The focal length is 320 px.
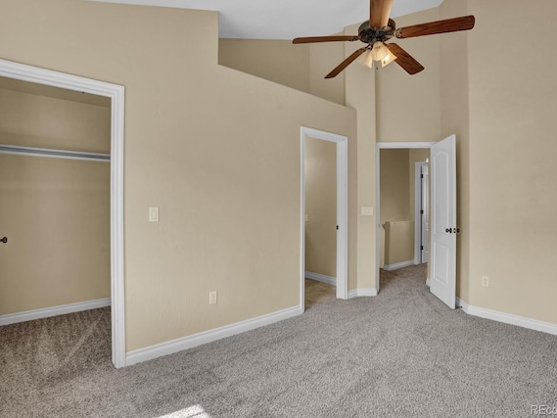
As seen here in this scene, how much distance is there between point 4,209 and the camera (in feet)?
11.1

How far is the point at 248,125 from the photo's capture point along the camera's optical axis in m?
3.22

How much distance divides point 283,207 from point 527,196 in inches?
99.2

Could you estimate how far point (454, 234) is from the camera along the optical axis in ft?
12.4

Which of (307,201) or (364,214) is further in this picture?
(307,201)

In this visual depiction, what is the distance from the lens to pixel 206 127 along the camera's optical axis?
2.92 metres

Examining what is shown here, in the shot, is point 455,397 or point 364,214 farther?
point 364,214

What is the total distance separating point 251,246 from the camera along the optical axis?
3257 mm

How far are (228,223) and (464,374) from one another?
224cm

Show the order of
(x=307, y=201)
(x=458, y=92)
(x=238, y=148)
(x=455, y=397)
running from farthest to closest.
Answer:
(x=307, y=201) > (x=458, y=92) > (x=238, y=148) > (x=455, y=397)

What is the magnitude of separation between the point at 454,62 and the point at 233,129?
294 centimetres

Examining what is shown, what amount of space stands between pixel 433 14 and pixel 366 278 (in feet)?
11.9

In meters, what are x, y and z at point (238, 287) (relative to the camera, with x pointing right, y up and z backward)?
(-0.40, -0.77, -3.17)

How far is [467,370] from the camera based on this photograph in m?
2.39

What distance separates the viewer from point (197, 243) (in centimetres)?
287

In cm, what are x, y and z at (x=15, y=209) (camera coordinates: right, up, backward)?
(-280, 0, -344)

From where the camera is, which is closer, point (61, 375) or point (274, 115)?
point (61, 375)

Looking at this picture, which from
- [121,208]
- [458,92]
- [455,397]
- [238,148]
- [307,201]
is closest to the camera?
[455,397]

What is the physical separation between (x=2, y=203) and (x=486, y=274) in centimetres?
528

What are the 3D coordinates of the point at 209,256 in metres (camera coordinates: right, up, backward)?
(-0.63, -0.44, -2.96)

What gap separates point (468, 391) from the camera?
2119 mm

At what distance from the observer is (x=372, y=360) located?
255 centimetres

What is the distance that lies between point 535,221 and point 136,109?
391 cm
